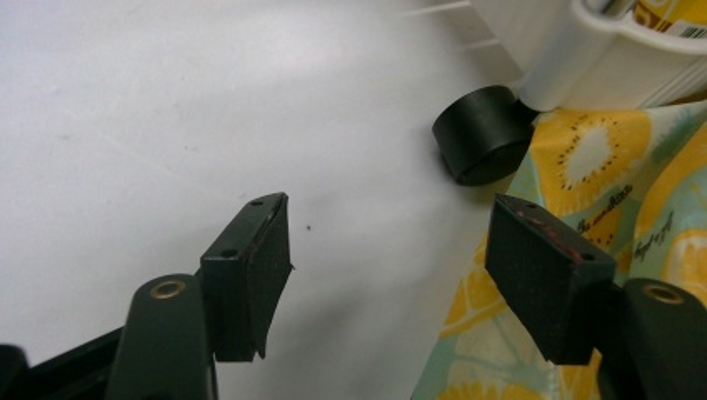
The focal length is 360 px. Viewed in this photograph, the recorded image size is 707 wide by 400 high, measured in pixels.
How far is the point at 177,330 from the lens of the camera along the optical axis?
5.7 centimetres

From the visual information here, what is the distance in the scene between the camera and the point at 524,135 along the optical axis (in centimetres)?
19.2

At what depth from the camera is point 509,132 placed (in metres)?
0.193

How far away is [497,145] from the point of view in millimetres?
192

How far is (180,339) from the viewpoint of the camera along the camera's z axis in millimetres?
55
